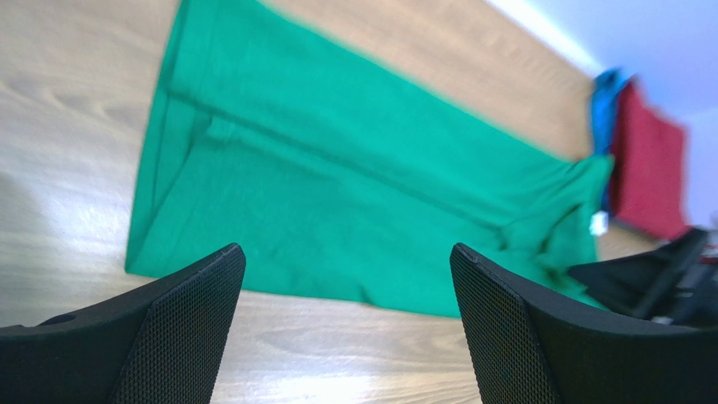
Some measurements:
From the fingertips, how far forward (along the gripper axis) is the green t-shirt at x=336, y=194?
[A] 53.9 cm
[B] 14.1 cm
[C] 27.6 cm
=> [B] 14.1 cm
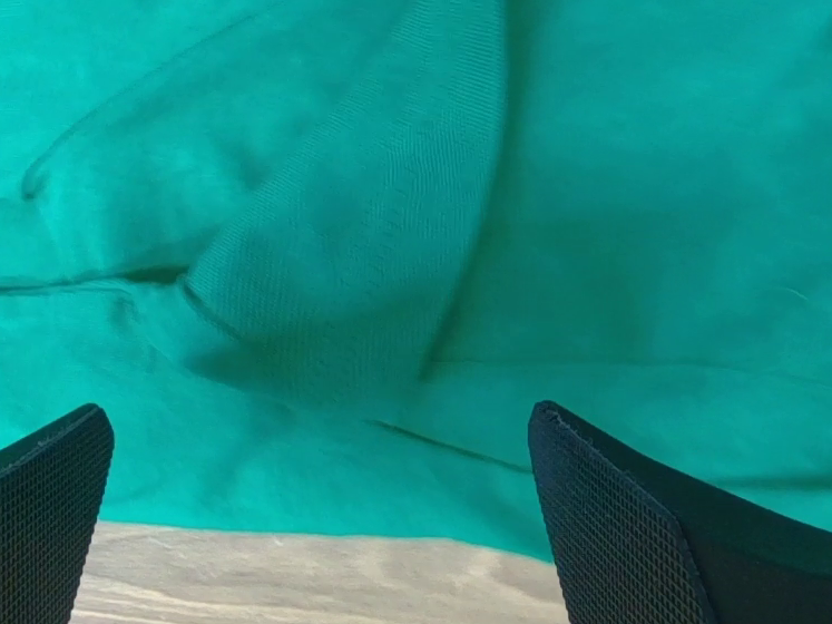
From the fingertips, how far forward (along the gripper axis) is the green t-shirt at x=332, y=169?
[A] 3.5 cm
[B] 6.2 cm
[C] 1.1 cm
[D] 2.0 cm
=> [B] 6.2 cm
